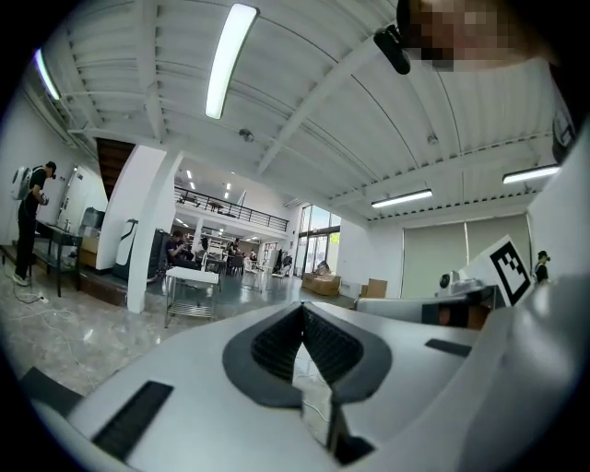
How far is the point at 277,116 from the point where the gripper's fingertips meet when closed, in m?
1.99

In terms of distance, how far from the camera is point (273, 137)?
174.1 cm

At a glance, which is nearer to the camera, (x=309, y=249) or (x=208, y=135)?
(x=208, y=135)

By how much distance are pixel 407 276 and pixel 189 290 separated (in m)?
5.36

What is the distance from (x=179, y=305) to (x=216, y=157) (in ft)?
7.97

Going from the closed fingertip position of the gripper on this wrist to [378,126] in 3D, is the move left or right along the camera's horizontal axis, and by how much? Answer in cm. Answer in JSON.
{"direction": "right", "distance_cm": 95.6}

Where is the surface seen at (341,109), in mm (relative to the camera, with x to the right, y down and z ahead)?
(484, -1387, 1177)

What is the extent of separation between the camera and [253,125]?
1543mm

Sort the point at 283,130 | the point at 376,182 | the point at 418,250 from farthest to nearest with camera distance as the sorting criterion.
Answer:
the point at 418,250, the point at 376,182, the point at 283,130

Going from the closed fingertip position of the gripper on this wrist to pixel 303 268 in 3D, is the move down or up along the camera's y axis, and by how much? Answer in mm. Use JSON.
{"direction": "down", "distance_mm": 1504}

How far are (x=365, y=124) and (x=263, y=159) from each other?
1558 mm

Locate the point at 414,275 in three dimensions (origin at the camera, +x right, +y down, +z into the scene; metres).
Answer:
(3.254, 1.106, 3.131)

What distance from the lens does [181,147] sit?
164.4cm

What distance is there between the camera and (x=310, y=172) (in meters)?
2.49

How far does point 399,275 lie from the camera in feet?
11.03

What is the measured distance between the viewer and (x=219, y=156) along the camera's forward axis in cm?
201.6

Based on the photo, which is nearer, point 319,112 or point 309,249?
point 319,112

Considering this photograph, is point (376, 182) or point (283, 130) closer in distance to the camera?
point (283, 130)

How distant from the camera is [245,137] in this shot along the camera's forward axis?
136.2 centimetres

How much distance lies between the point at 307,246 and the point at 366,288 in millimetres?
3237

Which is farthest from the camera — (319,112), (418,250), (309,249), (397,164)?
(309,249)

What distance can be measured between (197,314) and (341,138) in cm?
307.4

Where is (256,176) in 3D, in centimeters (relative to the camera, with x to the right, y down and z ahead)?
(-74.8, -109.1, 240.5)

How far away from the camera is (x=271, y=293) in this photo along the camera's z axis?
3.43m

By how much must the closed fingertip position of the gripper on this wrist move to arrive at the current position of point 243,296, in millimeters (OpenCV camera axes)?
(-1150, 1251, 2625)

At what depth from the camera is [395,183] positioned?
6.778 ft

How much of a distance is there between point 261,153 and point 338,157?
4.127ft
